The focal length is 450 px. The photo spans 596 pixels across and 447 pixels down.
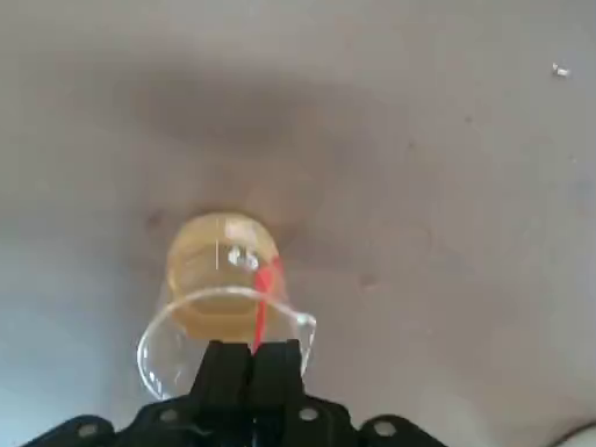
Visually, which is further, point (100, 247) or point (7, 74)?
point (100, 247)

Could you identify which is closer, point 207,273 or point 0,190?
point 207,273

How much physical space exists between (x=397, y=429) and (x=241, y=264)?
5.37 inches

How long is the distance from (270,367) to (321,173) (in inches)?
6.67

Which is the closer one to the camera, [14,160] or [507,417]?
[14,160]

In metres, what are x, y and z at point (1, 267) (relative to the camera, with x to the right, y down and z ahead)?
(-0.184, 0.027, 0.270)

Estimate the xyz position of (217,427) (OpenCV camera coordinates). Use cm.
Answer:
(-1.8, 4.7, 10.2)

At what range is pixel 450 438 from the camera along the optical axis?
394 millimetres

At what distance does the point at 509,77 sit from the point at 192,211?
203 mm

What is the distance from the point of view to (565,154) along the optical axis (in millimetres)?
291

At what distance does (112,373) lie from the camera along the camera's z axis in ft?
1.03

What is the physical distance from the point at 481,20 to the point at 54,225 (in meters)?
0.27

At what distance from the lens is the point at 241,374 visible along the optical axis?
0.12 m

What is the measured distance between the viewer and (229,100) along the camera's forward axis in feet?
0.81

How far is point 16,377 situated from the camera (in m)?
0.31

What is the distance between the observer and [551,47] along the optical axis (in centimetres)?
26.0

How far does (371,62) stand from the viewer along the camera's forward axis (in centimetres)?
25.0
